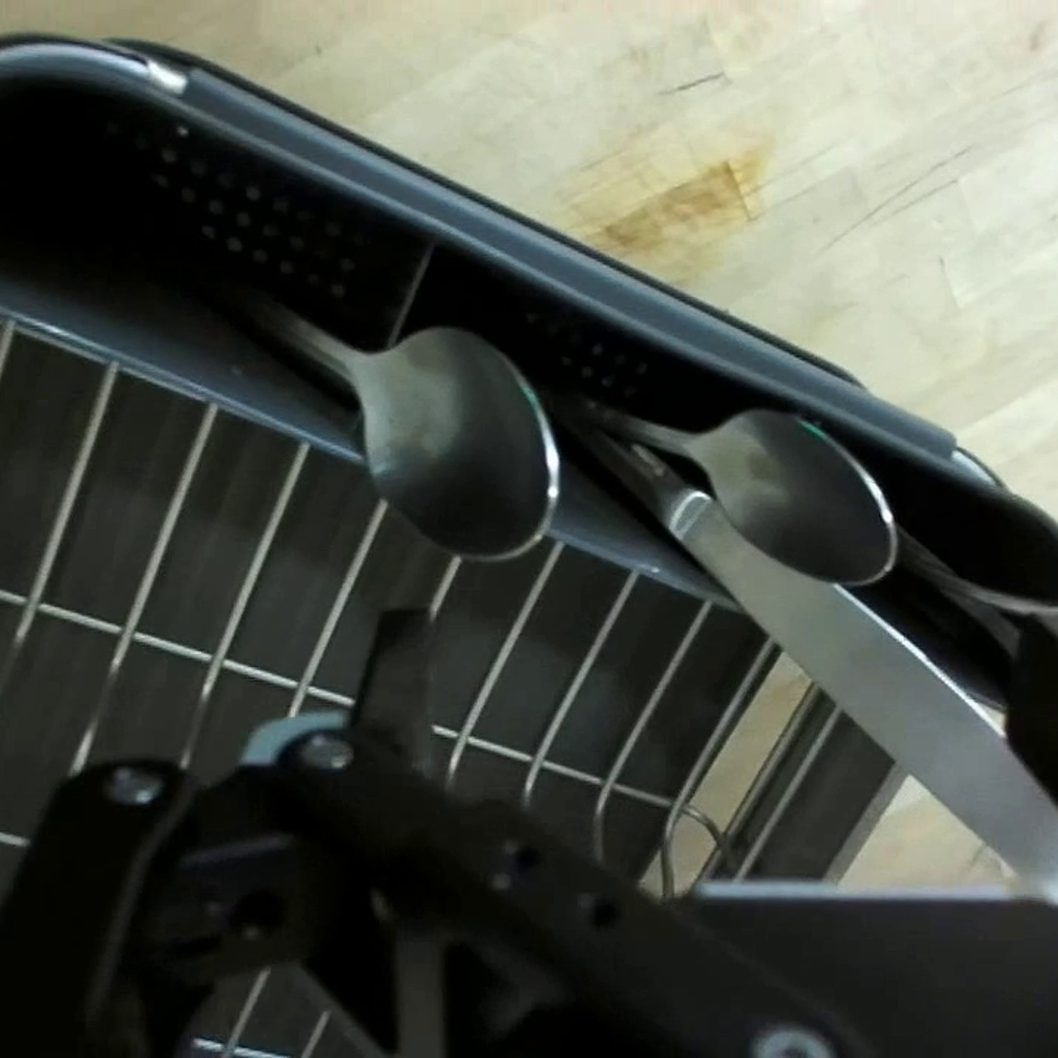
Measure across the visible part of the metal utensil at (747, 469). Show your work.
Physical span: about 2.5 cm
Edge pixels: (720, 504), (789, 415)
Span in the image = sqrt((789 - 720)^2 + (504 - 415)^2) = 113 px
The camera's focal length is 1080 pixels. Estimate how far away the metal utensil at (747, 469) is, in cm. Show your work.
Distance from the camera = focal length * physical span / span in the image = 1080 * 2.5 / 113 = 23.9 cm
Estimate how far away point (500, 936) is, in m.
0.08
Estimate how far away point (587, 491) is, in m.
0.27
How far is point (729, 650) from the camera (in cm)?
39.9
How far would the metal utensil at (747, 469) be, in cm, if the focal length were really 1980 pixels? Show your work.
Distance from the camera = focal length * physical span / span in the image = 1980 * 2.5 / 113 = 43.8 cm
